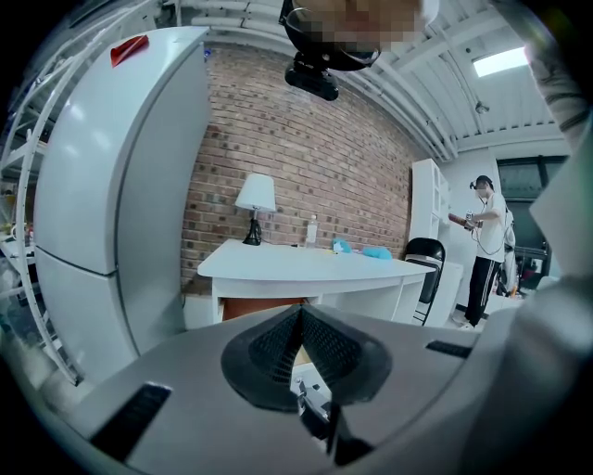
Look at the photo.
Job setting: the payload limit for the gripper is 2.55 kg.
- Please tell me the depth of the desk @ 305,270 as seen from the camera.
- The desk @ 305,270 sits about 406 millimetres away.
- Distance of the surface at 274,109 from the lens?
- The depth is 816 millimetres.
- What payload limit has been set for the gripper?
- 2.55 kg
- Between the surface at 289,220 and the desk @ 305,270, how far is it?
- Best guess: 582 millimetres.
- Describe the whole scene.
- A wide-angle view from a gripper shows an indoor room with a white desk against a brick wall, with a table lamp, a bottle and some blue items on it. A tall white fridge stands on the left, and on the right a person in a white top and dark trousers stands near a black chair. The dark jaws of the gripper are at the bottom of the view.
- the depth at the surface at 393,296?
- Estimated at 645 millimetres.
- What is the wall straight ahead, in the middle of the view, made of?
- Brick
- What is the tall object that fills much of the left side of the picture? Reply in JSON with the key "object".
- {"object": "refrigerator"}
